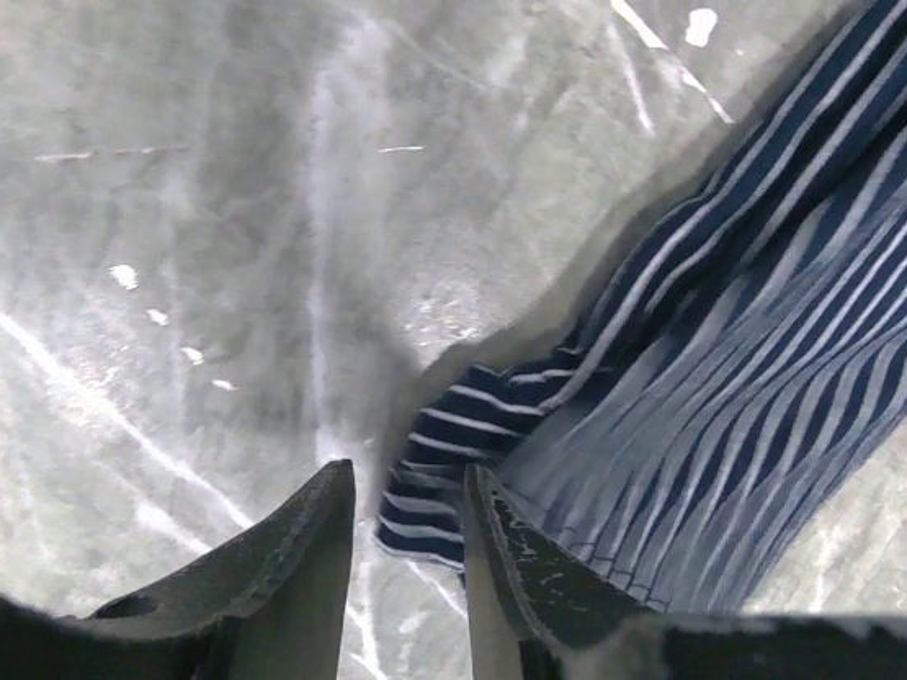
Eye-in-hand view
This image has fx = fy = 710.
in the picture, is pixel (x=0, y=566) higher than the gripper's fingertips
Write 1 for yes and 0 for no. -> 0
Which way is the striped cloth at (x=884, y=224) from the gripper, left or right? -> right
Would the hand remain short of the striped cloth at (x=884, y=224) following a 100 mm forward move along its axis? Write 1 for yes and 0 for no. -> 0
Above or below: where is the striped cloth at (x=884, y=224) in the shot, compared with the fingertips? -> above
